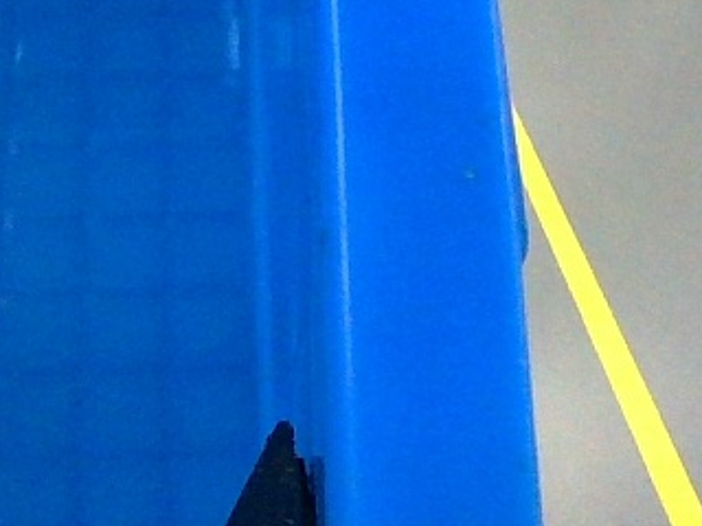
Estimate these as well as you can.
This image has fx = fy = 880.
the point at 110,200 or the point at 479,156 in front = The point at 479,156
direct distance the point at 110,200–the point at 428,340 = 6.9 in
the point at 492,430 camera distance = 2.7 in
camera-nearest of the point at 44,172 and the point at 369,158 = The point at 369,158
sensor-to-point at 251,334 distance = 8.9 in
